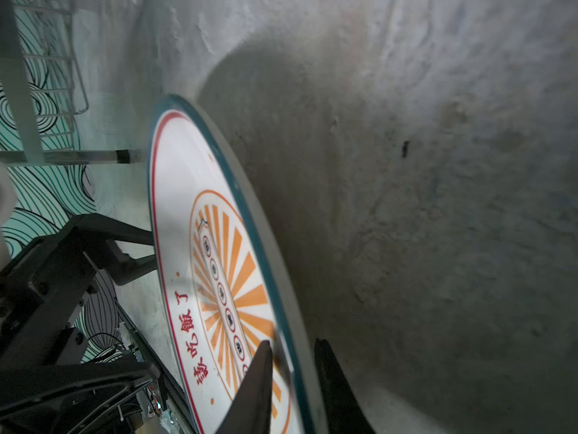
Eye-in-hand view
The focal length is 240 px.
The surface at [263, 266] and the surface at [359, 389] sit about three inches from each other.
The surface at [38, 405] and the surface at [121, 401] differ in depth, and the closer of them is the surface at [38, 405].
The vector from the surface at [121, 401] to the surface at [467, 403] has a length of seven inches.
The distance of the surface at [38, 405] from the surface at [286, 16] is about eight inches.
